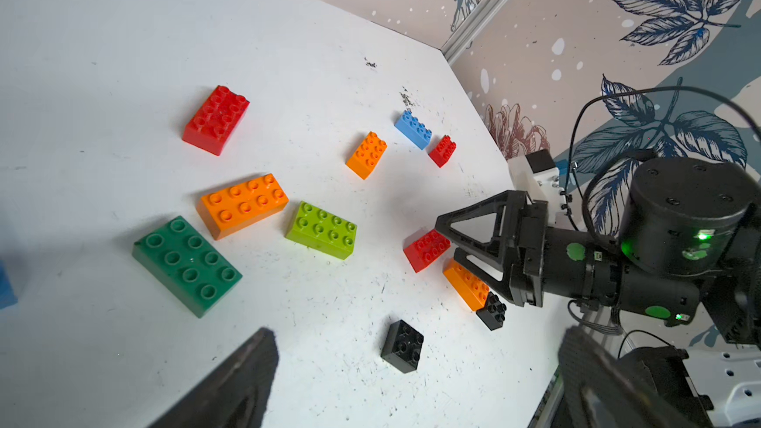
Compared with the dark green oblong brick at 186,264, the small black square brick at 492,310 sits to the right in the photo.
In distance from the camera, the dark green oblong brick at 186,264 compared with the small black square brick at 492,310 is closer.
